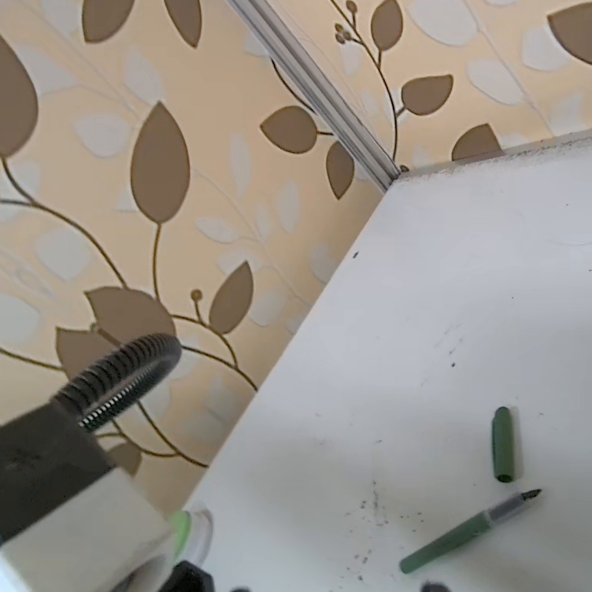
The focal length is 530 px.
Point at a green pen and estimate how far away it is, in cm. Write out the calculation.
Position in the image: (504, 510)
Endpoints: (401, 570), (539, 489)
Size in pixels = √((539 − 401)² + (570 − 489)²) = 160 px
Real size ≈ 12.0 cm
Depth = focal length × real size ÷ size in pixels = 530 × 12.0 ÷ 160 = 39.8 cm
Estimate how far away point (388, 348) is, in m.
0.60
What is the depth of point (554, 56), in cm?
57.0
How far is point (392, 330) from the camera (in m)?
0.62
